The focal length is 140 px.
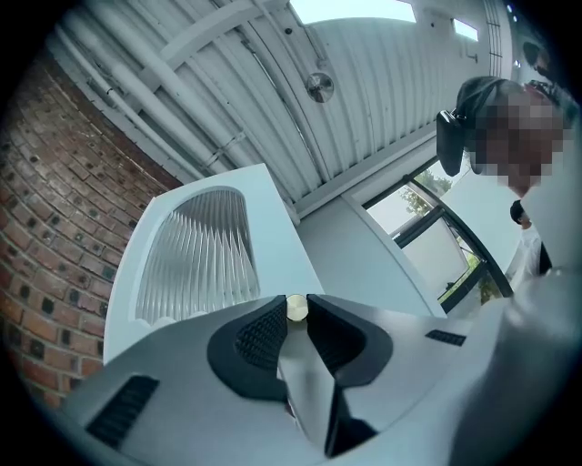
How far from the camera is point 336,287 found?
1.14 metres

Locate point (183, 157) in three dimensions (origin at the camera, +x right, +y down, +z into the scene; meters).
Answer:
(-0.701, -0.469, 0.690)

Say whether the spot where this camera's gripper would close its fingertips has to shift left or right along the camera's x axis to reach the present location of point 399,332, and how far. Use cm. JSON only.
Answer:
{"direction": "right", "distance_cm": 4.1}

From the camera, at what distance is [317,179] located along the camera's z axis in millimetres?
1646

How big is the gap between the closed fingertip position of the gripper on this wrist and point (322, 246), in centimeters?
134.3

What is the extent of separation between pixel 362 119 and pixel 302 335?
6.061 feet

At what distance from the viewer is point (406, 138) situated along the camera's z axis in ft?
4.47

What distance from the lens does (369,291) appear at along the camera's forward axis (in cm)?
99.6

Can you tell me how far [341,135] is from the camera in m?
1.27

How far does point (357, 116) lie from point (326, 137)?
0.43 m

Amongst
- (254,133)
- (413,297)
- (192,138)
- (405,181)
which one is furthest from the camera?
(405,181)

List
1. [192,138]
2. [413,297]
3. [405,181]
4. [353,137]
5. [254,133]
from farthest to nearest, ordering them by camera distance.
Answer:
[405,181] → [353,137] → [254,133] → [413,297] → [192,138]

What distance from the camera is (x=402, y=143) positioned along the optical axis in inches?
53.83

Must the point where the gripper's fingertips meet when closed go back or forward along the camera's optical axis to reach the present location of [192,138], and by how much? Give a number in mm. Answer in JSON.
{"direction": "forward", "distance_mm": 514}

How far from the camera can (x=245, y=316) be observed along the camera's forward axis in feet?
0.23

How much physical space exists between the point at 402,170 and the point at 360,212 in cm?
97.7

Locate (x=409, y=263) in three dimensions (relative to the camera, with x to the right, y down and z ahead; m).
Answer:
(0.993, 0.287, 0.935)

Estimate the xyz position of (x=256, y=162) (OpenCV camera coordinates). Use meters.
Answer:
(-0.344, -0.662, 1.254)

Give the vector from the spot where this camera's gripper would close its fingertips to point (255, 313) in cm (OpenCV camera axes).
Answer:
(-2.9, -0.3, -3.7)

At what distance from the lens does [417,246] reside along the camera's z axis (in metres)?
1.22

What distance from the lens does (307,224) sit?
1.64 metres

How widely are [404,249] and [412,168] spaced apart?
1222mm

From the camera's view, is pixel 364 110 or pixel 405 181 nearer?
pixel 364 110

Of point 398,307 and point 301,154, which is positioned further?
point 301,154

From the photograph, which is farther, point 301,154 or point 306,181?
point 306,181

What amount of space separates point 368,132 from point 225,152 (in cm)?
157.0

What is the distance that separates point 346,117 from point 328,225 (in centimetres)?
117.8
